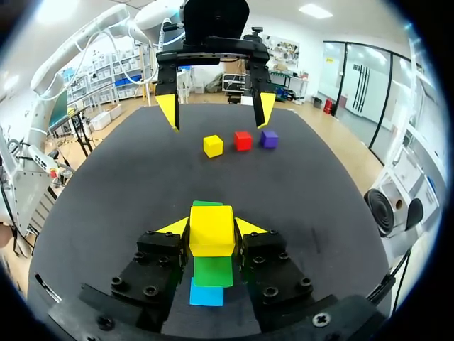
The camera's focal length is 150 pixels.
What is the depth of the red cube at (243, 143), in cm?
33.2
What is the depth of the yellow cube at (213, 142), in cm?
30.7
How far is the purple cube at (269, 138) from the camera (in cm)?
35.0
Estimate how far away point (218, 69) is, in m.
3.406
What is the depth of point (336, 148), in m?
1.821
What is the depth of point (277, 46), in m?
3.044
